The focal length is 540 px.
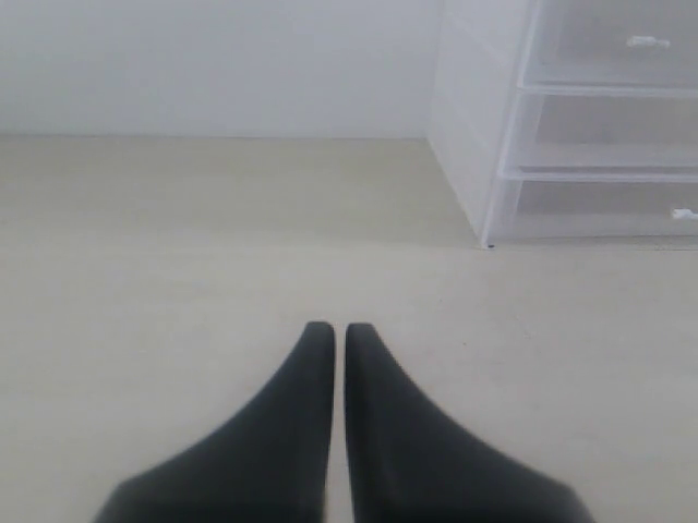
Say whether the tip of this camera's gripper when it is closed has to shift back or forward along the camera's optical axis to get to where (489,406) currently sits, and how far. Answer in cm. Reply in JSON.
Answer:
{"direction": "forward", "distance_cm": 20.6}

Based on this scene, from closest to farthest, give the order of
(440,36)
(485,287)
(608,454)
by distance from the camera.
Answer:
(608,454)
(485,287)
(440,36)

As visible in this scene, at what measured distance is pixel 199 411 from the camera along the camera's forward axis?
32.0cm

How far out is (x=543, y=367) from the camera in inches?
13.92

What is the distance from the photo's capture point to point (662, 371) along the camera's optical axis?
13.91 inches

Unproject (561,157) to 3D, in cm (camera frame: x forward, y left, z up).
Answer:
(44.8, -17.8, 6.6)

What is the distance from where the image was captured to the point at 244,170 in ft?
1.96

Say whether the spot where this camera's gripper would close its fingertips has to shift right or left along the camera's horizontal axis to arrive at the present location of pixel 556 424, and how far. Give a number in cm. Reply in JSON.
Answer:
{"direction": "right", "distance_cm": 12.1}

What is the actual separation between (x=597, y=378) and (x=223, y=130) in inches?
19.67

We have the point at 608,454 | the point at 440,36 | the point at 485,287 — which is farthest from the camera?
the point at 440,36

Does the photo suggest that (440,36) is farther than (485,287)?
Yes

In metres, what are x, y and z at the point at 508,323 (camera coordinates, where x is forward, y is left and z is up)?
(0.390, -0.117, -0.062)

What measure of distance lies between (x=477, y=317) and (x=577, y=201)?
16.0 cm

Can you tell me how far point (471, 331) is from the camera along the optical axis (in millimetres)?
381

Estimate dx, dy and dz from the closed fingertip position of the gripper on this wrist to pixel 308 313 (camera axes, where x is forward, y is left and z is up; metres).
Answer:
(0.275, 0.030, -0.024)

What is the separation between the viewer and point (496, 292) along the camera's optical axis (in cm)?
42.0

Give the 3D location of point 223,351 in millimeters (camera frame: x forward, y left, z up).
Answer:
(362, 83, -77)

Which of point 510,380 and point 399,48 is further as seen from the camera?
point 399,48

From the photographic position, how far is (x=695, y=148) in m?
0.45

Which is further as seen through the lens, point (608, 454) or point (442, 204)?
point (442, 204)

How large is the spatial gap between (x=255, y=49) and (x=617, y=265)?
437 millimetres

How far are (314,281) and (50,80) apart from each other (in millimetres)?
432

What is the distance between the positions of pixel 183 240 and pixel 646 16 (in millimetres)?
404

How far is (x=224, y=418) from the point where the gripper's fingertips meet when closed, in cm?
22.1

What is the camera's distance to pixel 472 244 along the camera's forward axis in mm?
477

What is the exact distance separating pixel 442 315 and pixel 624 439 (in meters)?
0.14

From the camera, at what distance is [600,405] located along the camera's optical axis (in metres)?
0.33
